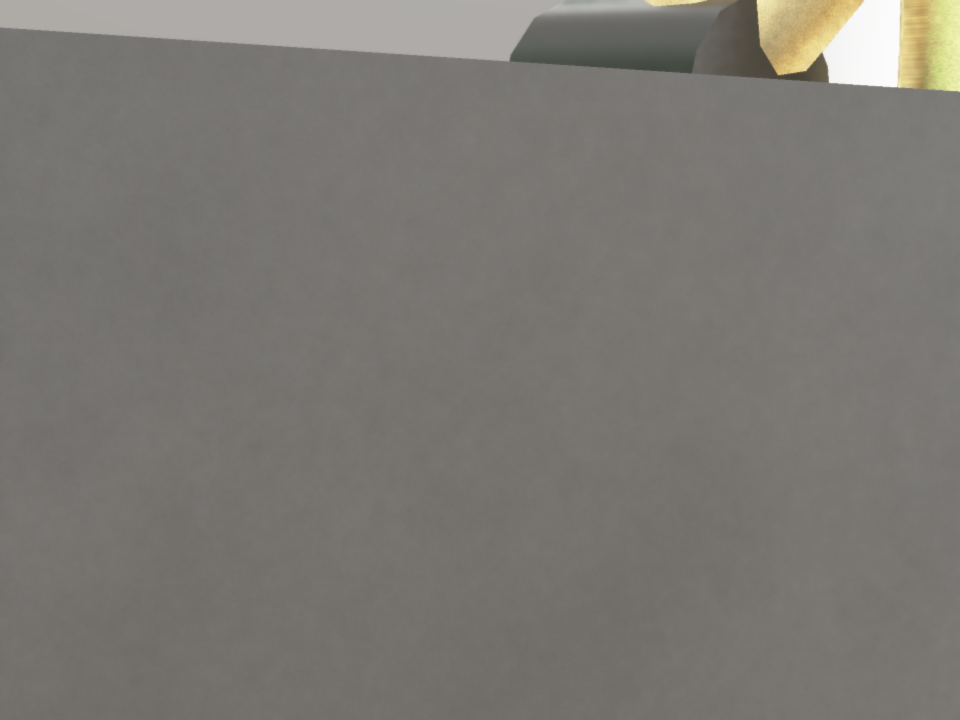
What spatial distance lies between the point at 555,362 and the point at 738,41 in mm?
413

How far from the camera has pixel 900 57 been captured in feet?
2.94

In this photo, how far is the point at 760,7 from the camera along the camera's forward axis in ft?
2.84

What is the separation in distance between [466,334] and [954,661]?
191 mm

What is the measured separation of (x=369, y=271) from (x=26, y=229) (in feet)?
0.27

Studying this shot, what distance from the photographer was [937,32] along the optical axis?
0.87 m

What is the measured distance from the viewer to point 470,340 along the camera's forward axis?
1.545 feet

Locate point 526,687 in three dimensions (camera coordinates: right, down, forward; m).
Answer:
(0.012, 0.082, 0.490)

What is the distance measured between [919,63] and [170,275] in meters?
0.53

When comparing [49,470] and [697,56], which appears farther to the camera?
[697,56]

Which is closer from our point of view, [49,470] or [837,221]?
[49,470]

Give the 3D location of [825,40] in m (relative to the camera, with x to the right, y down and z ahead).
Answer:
(0.157, -0.145, 0.889)

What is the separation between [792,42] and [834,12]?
2.4 centimetres

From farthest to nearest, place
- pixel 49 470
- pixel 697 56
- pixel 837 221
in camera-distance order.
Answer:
pixel 697 56, pixel 837 221, pixel 49 470

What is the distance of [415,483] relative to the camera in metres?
0.47

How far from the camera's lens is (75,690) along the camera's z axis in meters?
0.43

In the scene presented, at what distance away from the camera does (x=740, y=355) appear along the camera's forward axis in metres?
0.51

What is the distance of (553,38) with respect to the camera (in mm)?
910

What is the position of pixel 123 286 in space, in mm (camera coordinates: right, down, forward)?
(-78, -16, 426)

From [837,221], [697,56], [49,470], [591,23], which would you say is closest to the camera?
[49,470]

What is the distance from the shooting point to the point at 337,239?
45.0 cm

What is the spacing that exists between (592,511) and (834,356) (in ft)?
0.28
